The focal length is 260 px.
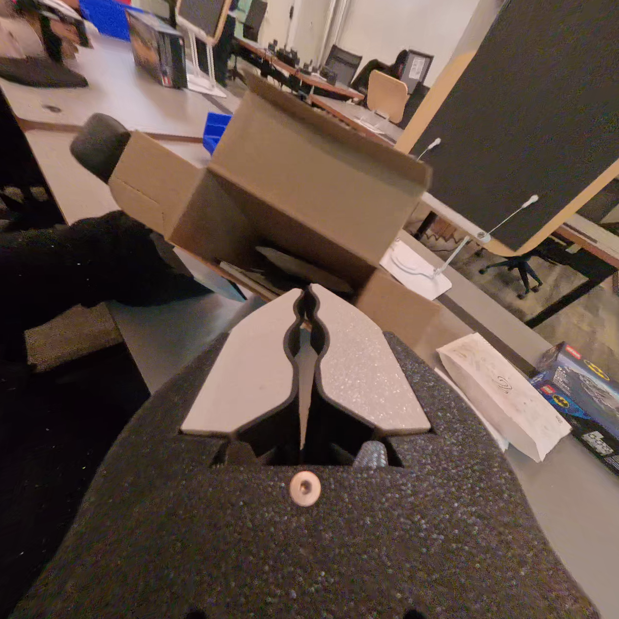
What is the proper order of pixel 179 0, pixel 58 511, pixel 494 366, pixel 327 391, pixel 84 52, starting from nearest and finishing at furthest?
1. pixel 327 391
2. pixel 58 511
3. pixel 494 366
4. pixel 84 52
5. pixel 179 0

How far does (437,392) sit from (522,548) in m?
0.033

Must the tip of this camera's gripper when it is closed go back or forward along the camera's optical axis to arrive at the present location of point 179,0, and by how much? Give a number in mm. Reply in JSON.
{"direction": "forward", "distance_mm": 835}

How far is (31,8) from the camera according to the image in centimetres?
64.4

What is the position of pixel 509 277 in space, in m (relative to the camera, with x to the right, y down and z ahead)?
(2.006, -0.319, 2.609)

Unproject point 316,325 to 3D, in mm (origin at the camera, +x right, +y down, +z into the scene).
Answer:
(3, 6, 102)

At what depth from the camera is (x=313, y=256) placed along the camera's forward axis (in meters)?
0.260

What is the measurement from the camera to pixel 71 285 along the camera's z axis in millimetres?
301

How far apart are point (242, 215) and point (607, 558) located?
0.588 meters

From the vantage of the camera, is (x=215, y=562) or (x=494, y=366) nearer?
(x=215, y=562)

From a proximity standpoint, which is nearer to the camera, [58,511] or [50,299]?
[58,511]

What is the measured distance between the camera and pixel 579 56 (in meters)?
0.383

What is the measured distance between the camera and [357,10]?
424.6 centimetres

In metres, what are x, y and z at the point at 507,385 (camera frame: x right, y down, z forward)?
(0.332, 0.127, 0.437)

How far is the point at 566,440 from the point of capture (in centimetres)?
42.7

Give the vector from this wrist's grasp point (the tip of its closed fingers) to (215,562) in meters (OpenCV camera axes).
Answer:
(-0.014, 0.050, -0.103)

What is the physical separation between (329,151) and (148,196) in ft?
0.428

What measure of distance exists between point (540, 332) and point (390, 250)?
2177mm

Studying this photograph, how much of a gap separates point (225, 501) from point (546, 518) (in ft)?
1.564

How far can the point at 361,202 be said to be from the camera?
17.5 centimetres

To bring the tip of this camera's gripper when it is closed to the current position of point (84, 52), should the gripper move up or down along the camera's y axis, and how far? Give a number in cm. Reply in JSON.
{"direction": "up", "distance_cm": 87.0}

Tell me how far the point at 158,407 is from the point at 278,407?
3.2cm

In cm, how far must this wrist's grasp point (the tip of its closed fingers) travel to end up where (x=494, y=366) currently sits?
46.8

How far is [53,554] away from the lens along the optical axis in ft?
0.641

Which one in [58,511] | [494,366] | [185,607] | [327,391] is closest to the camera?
[185,607]

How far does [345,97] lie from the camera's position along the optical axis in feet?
8.067
